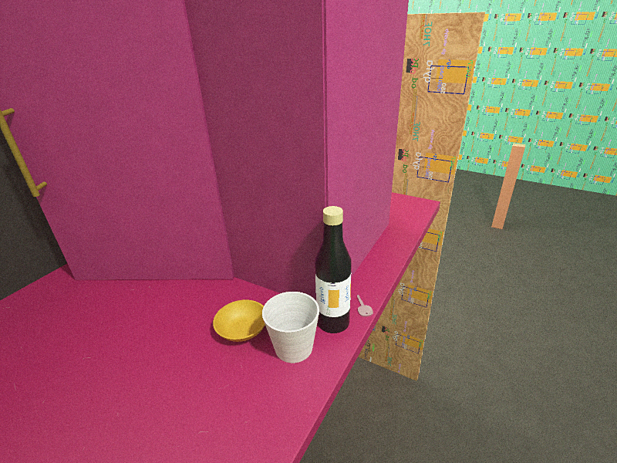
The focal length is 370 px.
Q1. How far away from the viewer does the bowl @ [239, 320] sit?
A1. 68.6 centimetres, roughly.

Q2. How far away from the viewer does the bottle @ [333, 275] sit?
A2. 58.7 centimetres, roughly.

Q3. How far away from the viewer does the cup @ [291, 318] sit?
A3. 64.3 centimetres, roughly.

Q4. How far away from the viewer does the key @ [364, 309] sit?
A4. 70.1 centimetres, roughly.

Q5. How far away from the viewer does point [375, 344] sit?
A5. 165.3 centimetres, roughly.

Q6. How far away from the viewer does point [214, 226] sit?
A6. 72.5 centimetres, roughly.

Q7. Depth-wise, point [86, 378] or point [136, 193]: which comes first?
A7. Point [86, 378].

